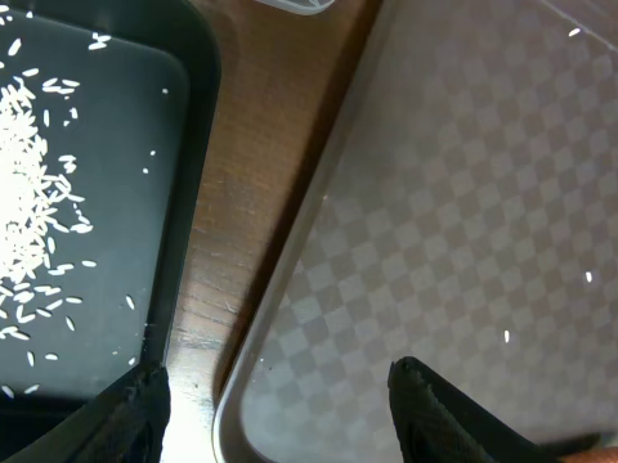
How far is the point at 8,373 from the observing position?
170mm

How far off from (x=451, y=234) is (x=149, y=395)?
0.18 metres

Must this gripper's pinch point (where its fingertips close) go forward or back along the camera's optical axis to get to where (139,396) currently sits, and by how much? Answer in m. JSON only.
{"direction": "back", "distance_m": 0.019}

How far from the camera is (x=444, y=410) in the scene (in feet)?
0.23

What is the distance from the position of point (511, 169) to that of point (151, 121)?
0.603ft

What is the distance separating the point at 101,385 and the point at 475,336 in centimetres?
19.5

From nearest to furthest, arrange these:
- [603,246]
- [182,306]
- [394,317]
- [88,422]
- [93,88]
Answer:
[88,422]
[93,88]
[182,306]
[394,317]
[603,246]

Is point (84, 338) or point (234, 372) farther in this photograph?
point (234, 372)

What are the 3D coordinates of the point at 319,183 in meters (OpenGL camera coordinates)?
(0.005, 0.023, -0.200)

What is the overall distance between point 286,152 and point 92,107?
85mm

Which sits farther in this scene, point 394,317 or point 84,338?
point 394,317

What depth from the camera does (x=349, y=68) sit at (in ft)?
0.65

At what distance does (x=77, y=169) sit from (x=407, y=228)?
156mm

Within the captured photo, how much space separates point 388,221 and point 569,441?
0.19m

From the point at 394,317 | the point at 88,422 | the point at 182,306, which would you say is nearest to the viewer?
the point at 88,422

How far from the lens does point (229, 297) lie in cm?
19.7

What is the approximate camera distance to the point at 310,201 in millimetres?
200

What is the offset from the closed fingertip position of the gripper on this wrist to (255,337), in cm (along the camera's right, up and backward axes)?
(-1.8, -1.8, -10.7)

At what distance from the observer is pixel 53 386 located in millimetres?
177

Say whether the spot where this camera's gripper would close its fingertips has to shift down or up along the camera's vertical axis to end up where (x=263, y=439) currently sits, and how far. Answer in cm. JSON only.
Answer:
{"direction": "down", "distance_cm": 7.2}

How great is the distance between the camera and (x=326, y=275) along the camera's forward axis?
0.681 feet

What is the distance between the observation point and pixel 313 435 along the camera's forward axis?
219 mm

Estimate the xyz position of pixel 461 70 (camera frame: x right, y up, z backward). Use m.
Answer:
(0.075, 0.080, -0.213)

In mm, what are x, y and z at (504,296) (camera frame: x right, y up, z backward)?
(108, -36, -240)

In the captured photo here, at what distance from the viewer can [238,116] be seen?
7.32 inches

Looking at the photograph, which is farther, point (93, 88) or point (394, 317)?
point (394, 317)

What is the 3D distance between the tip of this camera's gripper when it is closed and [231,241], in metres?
0.11
